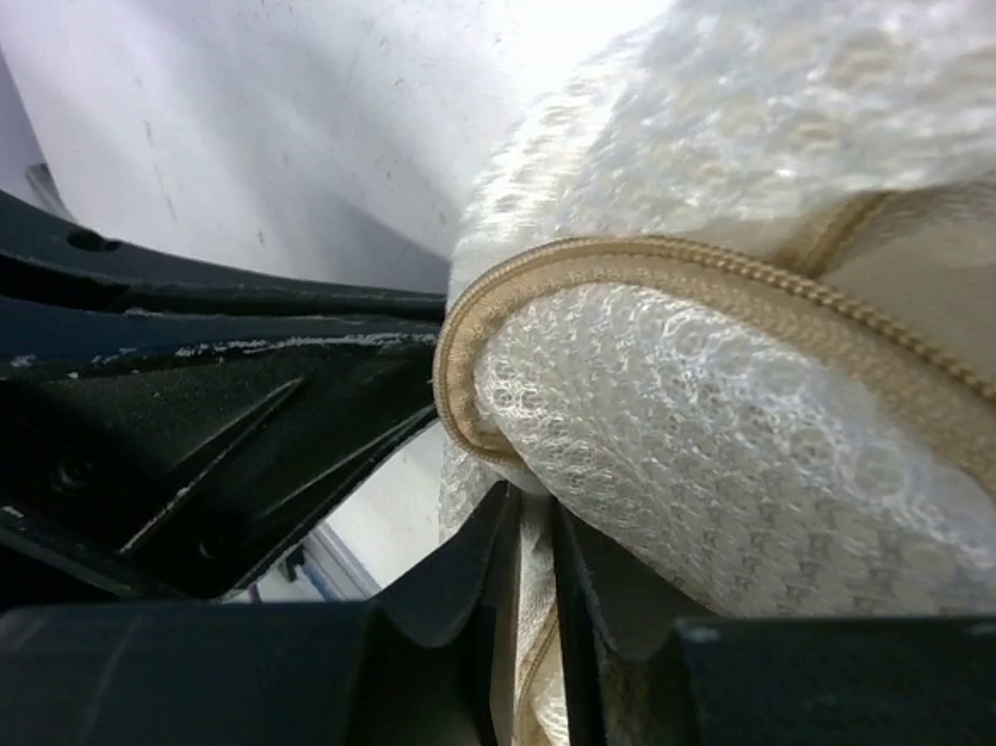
Question: I want to know the distance between the gripper fingertips and the bag at column 750, row 451. A rough figure will do.
Answer: Estimated at 8 cm.

